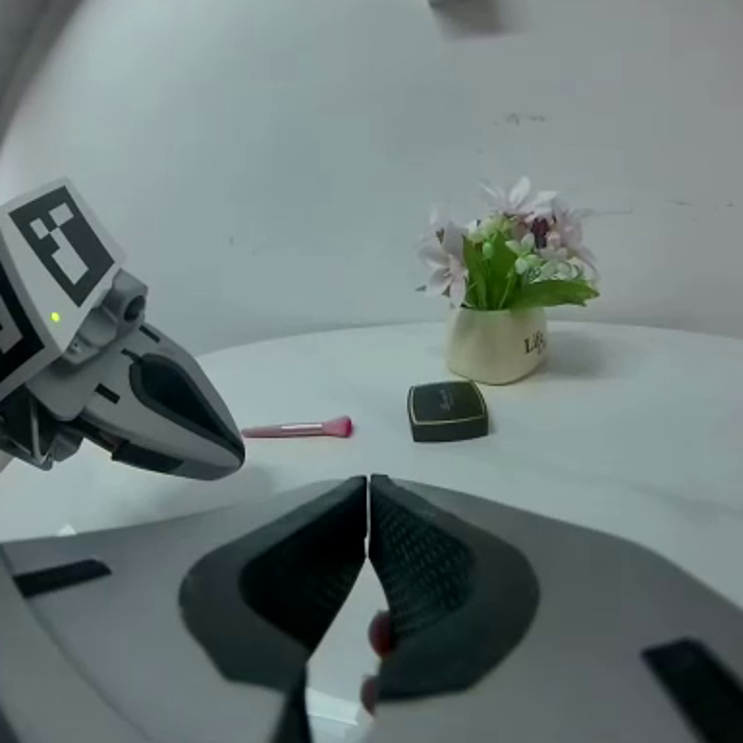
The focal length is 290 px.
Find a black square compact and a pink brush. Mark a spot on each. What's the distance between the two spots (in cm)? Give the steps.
Black square compact: at (446, 412), depth ≈ 22.7 cm
Pink brush: at (300, 431), depth ≈ 26.0 cm
Gap in the image plane ≈ 13.1 cm
Depth gap = 26.0 - 22.7 = 3.3 cm
Straight-line distance = √(gap in the image plane² + depth gap²) = √(13.1² + 3.3²) = 13.5 cm
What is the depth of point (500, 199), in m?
0.222
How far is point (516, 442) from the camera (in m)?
0.203
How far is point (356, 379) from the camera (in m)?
0.349
